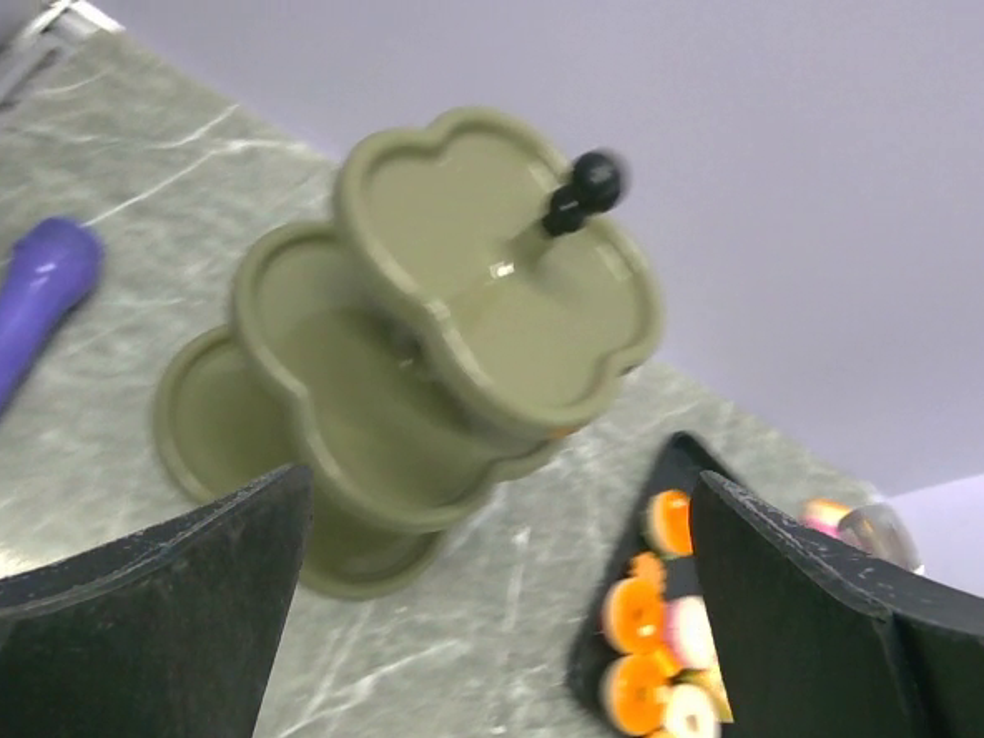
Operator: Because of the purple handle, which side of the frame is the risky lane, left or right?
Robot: Left.
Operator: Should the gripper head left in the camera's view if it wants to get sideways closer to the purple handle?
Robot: Yes.
